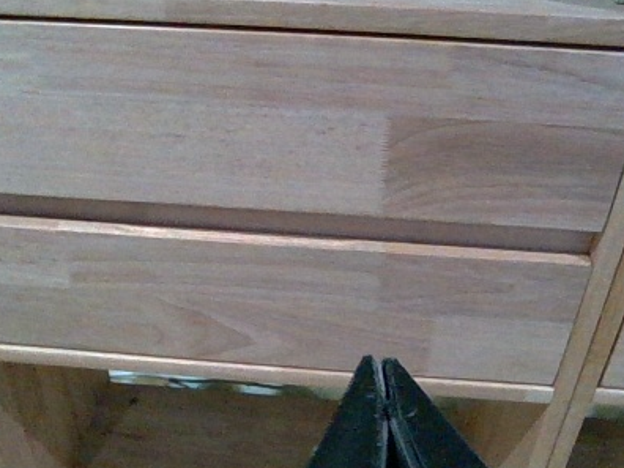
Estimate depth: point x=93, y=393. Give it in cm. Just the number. 91.6
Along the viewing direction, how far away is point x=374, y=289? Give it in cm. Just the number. 49.4
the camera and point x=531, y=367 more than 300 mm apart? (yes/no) Yes.
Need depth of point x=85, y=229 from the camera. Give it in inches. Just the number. 19.4
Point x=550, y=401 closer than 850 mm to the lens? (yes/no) Yes.
